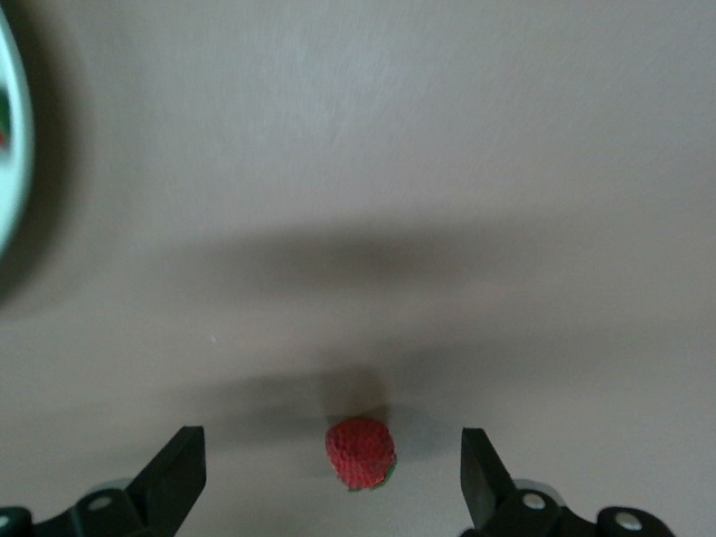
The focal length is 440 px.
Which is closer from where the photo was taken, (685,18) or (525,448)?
(685,18)

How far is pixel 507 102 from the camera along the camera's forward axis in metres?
0.179

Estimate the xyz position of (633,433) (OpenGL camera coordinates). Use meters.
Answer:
(0.138, -0.081, -0.218)

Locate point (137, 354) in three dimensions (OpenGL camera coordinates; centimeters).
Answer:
(-10.5, -3.8, -20.2)

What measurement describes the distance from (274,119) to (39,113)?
0.094m

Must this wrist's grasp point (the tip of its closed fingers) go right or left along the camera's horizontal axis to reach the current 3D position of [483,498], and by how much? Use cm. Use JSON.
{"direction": "right", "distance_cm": 4.5}

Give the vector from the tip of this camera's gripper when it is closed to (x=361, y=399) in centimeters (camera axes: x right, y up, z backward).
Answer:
(1.1, 0.1, -4.5)

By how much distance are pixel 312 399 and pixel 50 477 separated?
140 mm

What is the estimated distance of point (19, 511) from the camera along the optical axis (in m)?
0.099

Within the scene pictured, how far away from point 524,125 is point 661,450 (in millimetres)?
180

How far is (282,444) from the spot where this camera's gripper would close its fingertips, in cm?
6.3

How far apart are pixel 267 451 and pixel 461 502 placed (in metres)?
0.104

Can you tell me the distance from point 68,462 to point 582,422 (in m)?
0.258

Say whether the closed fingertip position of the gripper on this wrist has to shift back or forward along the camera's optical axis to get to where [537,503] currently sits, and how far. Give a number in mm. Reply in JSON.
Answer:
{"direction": "back", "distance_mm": 62}

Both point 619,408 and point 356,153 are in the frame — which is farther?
point 619,408

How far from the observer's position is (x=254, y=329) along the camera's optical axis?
20.0 cm

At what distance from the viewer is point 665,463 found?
22.3 cm

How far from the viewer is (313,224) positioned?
189mm

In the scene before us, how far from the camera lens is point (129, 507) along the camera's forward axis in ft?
0.335

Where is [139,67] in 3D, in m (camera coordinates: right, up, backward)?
(-0.089, 0.083, -0.173)

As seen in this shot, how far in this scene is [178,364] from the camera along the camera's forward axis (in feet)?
0.668

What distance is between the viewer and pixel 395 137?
0.596 ft

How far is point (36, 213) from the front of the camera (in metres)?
0.184

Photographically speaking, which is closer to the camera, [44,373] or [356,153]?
[356,153]
